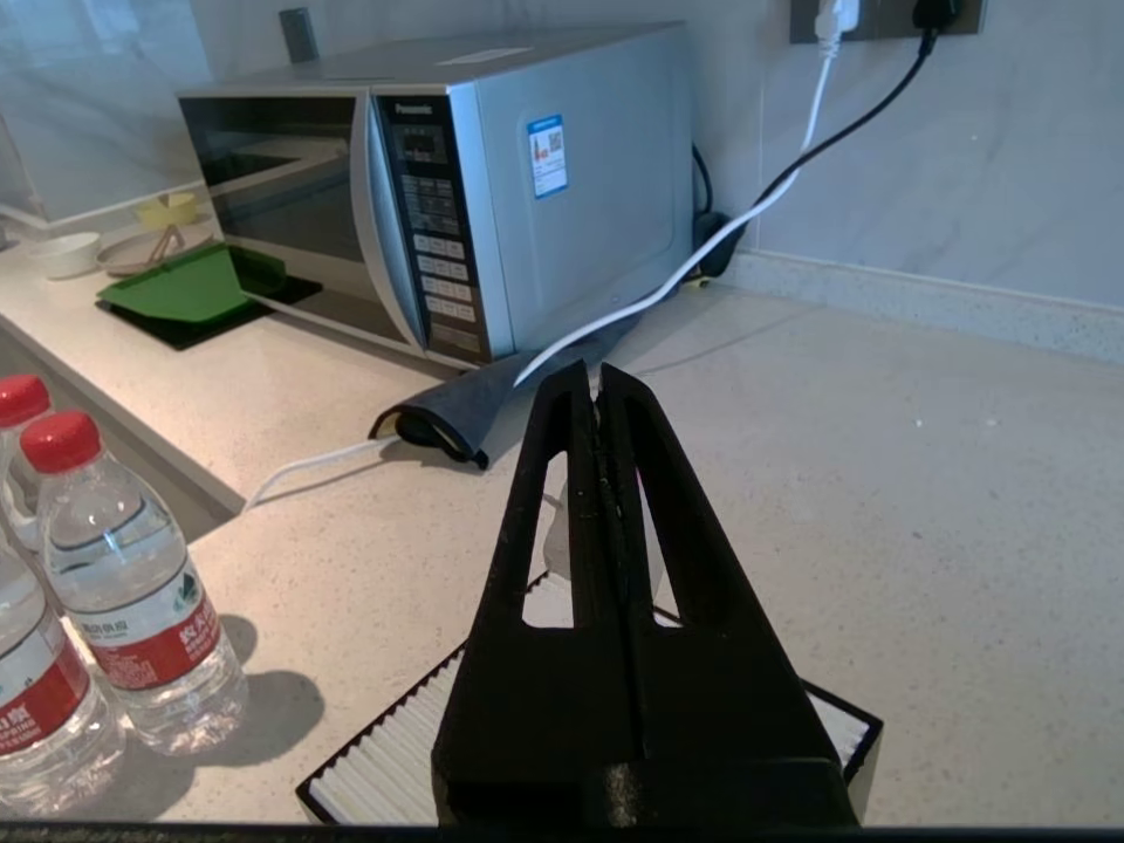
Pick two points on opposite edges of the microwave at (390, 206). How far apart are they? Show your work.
Actual size ≈ 53.4 cm
Opposite edges: (216, 218), (691, 186)
Size in pixels = √((691 - 216)² + (218 - 186)²) = 476 px
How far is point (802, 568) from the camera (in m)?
0.495
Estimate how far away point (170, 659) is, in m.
0.390
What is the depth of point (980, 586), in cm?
46.5
